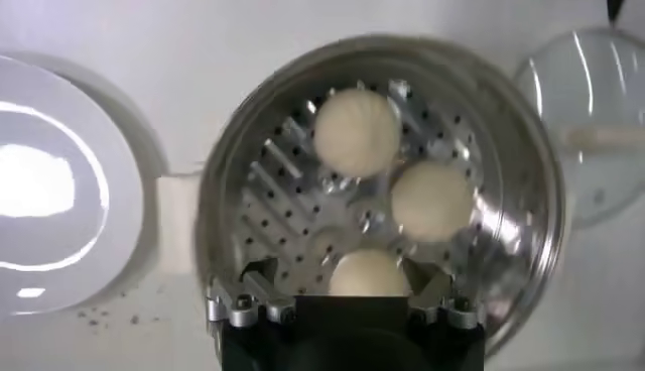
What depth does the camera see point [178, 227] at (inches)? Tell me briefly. In camera coordinates, point [178, 227] has a depth of 10.0 inches.
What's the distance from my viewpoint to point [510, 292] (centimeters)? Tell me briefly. From the lens, point [510, 292] is about 29.6 centimeters away.
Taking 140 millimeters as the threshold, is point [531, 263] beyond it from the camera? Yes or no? yes
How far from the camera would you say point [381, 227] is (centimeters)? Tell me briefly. From the lens, point [381, 227] is about 32.4 centimeters away.
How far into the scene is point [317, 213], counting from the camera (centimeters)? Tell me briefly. From the lens, point [317, 213] is about 31.6 centimeters away.
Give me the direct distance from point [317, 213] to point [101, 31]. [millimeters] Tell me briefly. The straight-line distance between point [317, 213] and point [101, 31] is 349 millimeters.
